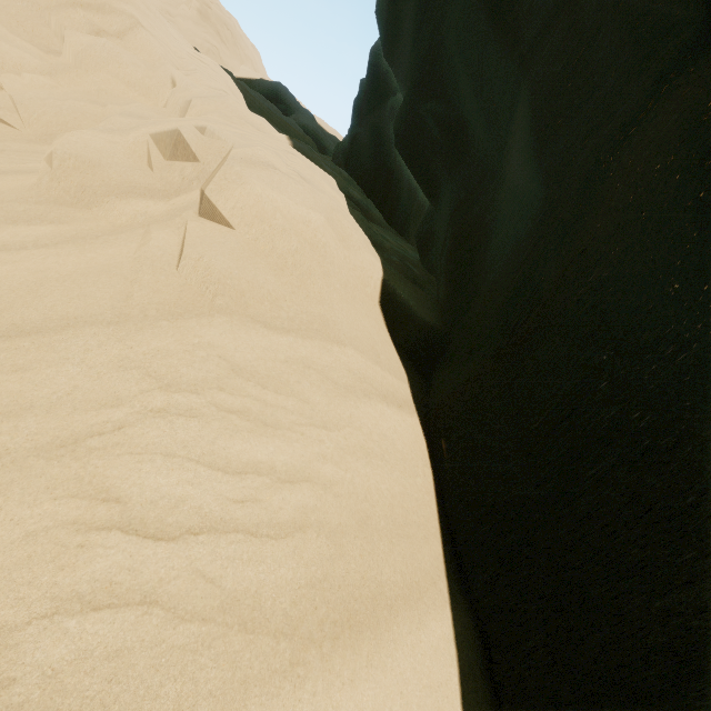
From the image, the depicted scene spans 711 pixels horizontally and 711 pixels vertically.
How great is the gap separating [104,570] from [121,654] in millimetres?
258

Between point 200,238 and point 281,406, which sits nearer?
point 281,406

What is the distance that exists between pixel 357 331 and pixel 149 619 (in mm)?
2416

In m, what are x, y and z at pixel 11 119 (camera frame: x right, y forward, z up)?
(-4.99, 5.16, 3.42)

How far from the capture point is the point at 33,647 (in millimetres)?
1034

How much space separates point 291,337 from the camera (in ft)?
8.59

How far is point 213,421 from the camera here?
1.81 meters

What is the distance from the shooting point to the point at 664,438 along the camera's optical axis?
5.53 feet

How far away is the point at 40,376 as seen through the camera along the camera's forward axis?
180 cm

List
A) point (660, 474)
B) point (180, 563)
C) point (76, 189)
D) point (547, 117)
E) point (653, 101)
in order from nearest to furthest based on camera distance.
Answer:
point (180, 563), point (660, 474), point (653, 101), point (547, 117), point (76, 189)

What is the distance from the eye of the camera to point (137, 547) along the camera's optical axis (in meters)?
1.30

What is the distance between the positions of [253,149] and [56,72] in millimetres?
5590

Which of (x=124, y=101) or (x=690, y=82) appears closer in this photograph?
(x=690, y=82)

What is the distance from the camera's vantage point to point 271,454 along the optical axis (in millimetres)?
1869

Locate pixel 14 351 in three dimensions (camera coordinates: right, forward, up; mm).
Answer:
(-1830, 1910, 21)

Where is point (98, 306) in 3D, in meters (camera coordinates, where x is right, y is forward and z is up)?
(-1.62, 2.23, 0.31)

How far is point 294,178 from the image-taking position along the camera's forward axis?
3.54 m

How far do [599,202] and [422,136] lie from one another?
3.71 metres

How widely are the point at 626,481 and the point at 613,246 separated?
140 cm

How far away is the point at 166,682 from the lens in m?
1.13

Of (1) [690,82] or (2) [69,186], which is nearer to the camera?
(1) [690,82]

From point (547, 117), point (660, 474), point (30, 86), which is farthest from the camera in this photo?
point (30, 86)

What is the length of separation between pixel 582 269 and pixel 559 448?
1186 mm
